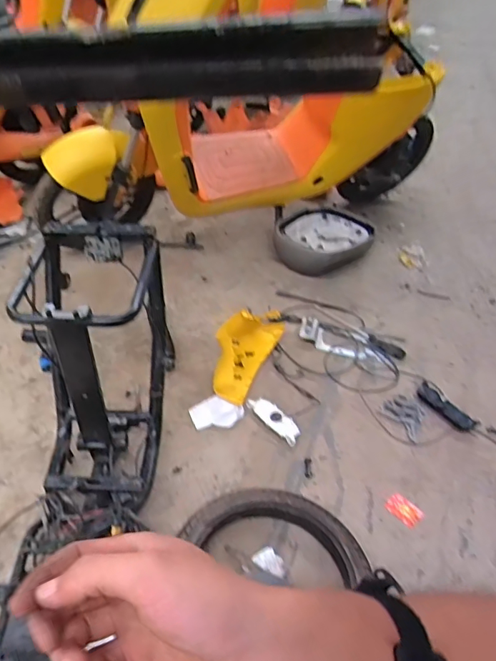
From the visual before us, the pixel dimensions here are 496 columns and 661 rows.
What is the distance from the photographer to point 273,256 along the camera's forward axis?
1.638 meters

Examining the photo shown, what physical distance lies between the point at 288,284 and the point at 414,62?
2.342ft

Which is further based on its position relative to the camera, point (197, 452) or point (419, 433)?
point (419, 433)

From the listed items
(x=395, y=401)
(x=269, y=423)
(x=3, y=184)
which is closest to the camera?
(x=269, y=423)

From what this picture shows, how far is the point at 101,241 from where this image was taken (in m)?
0.917

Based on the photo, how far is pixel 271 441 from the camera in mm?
1080

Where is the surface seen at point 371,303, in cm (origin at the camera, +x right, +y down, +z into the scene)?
(38.2, -8.0, 155.1)

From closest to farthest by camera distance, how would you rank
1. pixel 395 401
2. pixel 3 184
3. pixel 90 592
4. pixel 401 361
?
1. pixel 90 592
2. pixel 395 401
3. pixel 401 361
4. pixel 3 184

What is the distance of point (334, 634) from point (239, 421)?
870 mm

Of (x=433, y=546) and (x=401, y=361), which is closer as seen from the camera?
(x=433, y=546)

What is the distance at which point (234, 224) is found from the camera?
179.7cm

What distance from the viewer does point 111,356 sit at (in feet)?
4.068

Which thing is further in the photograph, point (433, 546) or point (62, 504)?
point (433, 546)

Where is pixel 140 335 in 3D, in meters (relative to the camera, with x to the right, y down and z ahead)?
(-0.286, 0.015, 1.266)

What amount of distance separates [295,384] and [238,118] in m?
1.585

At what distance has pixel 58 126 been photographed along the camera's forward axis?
1.730m

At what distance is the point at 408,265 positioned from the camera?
174.8cm

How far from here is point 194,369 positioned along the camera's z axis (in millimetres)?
1235

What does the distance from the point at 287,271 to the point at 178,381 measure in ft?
1.902

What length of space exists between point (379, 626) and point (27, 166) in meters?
2.006

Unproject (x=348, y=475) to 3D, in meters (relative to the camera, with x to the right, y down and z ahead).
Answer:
(0.218, 0.318, 1.044)

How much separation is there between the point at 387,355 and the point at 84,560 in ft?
4.050

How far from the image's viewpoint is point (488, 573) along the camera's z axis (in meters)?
0.923
